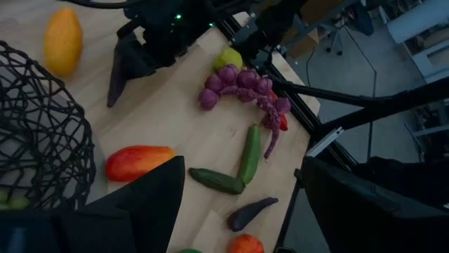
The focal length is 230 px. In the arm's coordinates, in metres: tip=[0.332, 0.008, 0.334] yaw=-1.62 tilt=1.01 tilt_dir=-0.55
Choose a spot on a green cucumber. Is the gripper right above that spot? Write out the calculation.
Green cucumber: at (214, 179)
Spot straight below the gripper: (101, 223)
Error right in the image: about 0.191 m
Error up in the image: about 0.093 m
Image right, in the arm's axes = (cos(yaw), sin(yaw)) = (cos(-1.62), sin(-1.62)) = (-0.049, -0.999)
Image up, in the arm's axes = (-sin(yaw), cos(yaw)) = (0.999, -0.049)
Move = error right * image right + error up * image up = 0.191 * (-0.049, -0.999) + 0.093 * (0.999, -0.049) = (0.084, -0.195) m
Goal = tip + move = (0.332, 0.008) + (0.084, -0.195) = (0.416, -0.187) m
Distance to move = sqrt(0.084^2 + (-0.195)^2) = 0.212 m
Lined up (within 0.02 m)? 0.212 >= 0.02, so no
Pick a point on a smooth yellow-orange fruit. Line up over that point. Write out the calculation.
Smooth yellow-orange fruit: at (63, 43)
Spot straight below the gripper: (101, 223)
Error right in the image: about -0.127 m
Error up in the image: about 0.251 m
Image right, in the arm's axes = (cos(yaw), sin(yaw)) = (cos(-1.62), sin(-1.62)) = (-0.049, -0.999)
Image up, in the arm's axes = (-sin(yaw), cos(yaw)) = (0.999, -0.049)
Move = error right * image right + error up * image up = -0.127 * (-0.049, -0.999) + 0.251 * (0.999, -0.049) = (0.257, 0.115) m
Goal = tip + move = (0.332, 0.008) + (0.257, 0.115) = (0.589, 0.123) m
Distance to move = sqrt(0.257^2 + 0.115^2) = 0.282 m
Lined up before the move (within 0.02 m)? 0.282 >= 0.02, so no
